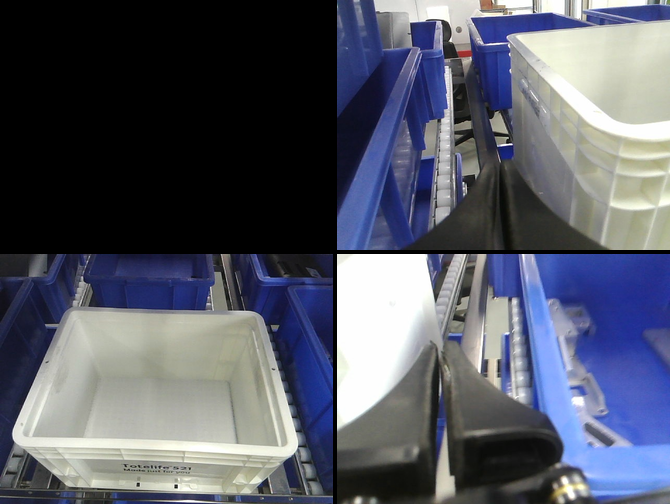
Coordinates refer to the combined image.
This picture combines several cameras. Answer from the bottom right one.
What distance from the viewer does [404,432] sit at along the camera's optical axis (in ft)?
0.202

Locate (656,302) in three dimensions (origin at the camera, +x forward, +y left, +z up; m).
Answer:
(0.502, -0.294, 0.132)

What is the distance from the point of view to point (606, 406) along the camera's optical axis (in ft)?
1.070

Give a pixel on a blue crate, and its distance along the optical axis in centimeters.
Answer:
[607,332], 44.7 centimeters

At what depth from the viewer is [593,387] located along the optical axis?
34.7cm

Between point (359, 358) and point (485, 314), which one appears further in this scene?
point (485, 314)

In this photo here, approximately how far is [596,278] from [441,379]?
1.466 ft

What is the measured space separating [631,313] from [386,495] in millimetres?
521

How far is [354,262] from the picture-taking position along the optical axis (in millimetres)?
172

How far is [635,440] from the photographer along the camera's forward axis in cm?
29.8

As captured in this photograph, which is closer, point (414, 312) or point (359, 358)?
point (359, 358)

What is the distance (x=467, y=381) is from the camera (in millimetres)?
90

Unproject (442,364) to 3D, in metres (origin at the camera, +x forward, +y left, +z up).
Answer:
(0.107, 0.025, 0.003)

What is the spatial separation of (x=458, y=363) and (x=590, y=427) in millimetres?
258

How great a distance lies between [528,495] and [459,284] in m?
0.601

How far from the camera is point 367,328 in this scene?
184mm

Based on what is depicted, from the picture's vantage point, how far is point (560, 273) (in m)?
0.464
